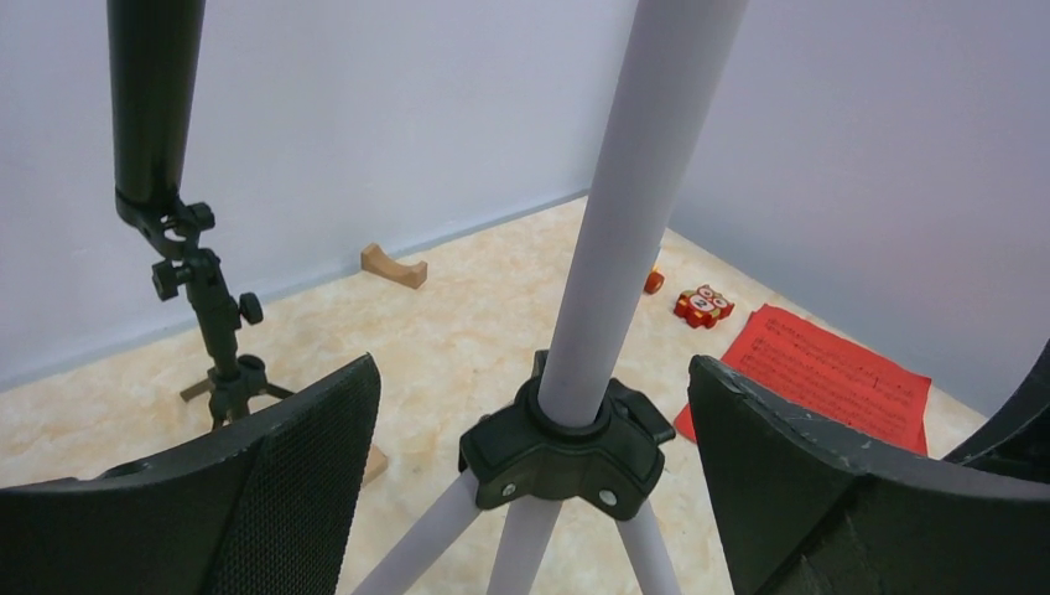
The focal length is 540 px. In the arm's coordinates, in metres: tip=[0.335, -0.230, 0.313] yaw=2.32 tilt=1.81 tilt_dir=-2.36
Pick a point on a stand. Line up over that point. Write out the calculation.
Stand: pixel (562, 446)
Where the gripper would land: (524, 417)
Error right in the picture ≈ 0.012 m
Error up in the picture ≈ -0.008 m
Picture right, in the arm's axes = (cos(yaw), sin(yaw)) = (cos(2.32), sin(2.32)) = (-0.681, 0.732)
Picture up, in the arm's axes = (-sin(yaw), cos(yaw)) = (-0.732, -0.681)
Move = error right × picture right + error up × picture up = 0.012 × (-0.681, 0.732) + (-0.008) × (-0.732, -0.681) = (-0.002, 0.014) m
New position = tip + move = (0.335, -0.230) + (-0.002, 0.014) = (0.333, -0.216) m
Distance to move = √((-0.002)² + 0.014²) = 0.014 m
Lined up already (within 0.02 m)? 0.014 < 0.02, so yes
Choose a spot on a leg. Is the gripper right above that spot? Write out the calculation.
Leg: pixel (442, 523)
Where the gripper would land: (524, 417)
Error right in the picture ≈ -0.021 m
Error up in the picture ≈ -0.018 m
Picture right, in the arm's axes = (cos(yaw), sin(yaw)) = (cos(2.32), sin(2.32)) = (-0.681, 0.732)
Picture up, in the arm's axes = (-sin(yaw), cos(yaw)) = (-0.732, -0.681)
Move = error right × picture right + error up × picture up = -0.021 × (-0.681, 0.732) + (-0.018) × (-0.732, -0.681) = (0.027, -0.003) m
New position = tip + move = (0.335, -0.230) + (0.027, -0.003) = (0.362, -0.233) m
Distance to move = √(0.027² + (-0.003)²) = 0.027 m
Lined up (within 0.02 m)? 0.027 ≥ 0.02, so no
